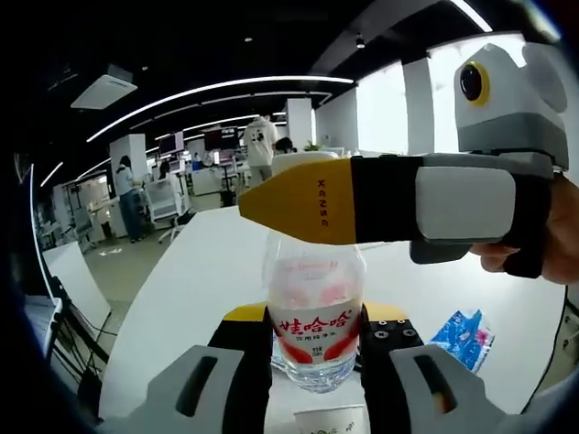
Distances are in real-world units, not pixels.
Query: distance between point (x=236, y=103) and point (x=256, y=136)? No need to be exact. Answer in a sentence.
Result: In the real scene, point (x=236, y=103) and point (x=256, y=136) are separated by 341 centimeters, point to point.
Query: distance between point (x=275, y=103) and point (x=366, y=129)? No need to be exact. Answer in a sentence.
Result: In the real scene, point (x=275, y=103) and point (x=366, y=129) are separated by 300 centimeters, point to point.
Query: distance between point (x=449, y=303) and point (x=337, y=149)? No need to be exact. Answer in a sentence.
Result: In the real scene, point (x=449, y=303) and point (x=337, y=149) are separated by 318 centimeters, point to point.
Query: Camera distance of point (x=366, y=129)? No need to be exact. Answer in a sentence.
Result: The distance between the lens and point (x=366, y=129) is 378 centimeters.
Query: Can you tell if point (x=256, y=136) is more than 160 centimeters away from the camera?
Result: Yes.
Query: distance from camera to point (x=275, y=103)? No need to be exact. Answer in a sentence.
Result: The range from the camera to point (x=275, y=103) is 521 centimeters.
